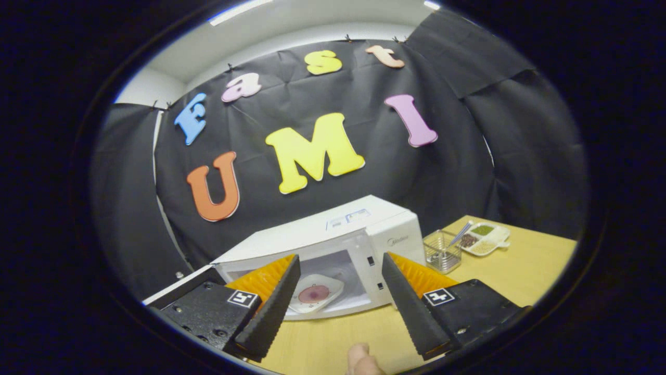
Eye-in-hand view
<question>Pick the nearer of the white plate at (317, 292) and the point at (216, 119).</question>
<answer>Pretty sure it's the white plate at (317, 292).</answer>
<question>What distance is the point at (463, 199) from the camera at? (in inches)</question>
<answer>Around 25.8 in.</answer>
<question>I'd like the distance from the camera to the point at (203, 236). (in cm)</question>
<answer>59.0 cm from the camera.</answer>
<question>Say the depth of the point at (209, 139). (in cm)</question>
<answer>I'd estimate 60.7 cm.</answer>
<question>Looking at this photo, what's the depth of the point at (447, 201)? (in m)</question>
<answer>Looks like 0.657 m.</answer>
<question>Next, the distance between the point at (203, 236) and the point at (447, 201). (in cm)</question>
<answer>Looks like 117.6 cm.</answer>
